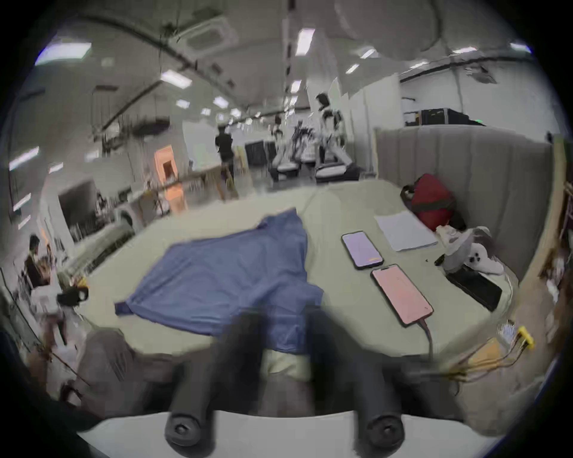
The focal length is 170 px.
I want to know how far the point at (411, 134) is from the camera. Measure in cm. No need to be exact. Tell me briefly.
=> The point at (411, 134) appears at a camera distance of 57 cm.
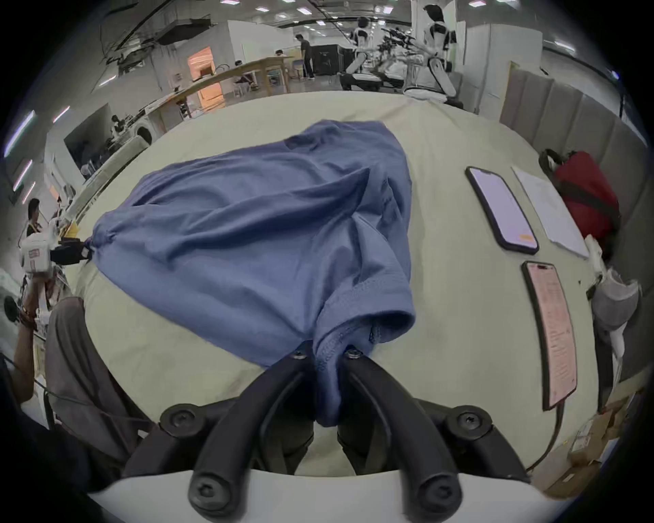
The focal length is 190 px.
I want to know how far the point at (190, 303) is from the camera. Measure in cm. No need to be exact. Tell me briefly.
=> The point at (190, 303) appears at a camera distance of 14 cm.
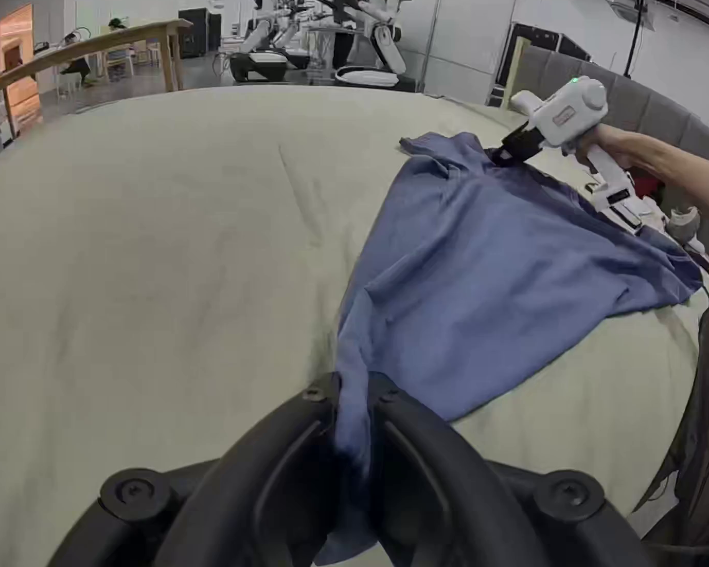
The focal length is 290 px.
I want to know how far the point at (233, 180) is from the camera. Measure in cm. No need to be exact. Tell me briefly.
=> The point at (233, 180) appears at a camera distance of 31 cm.
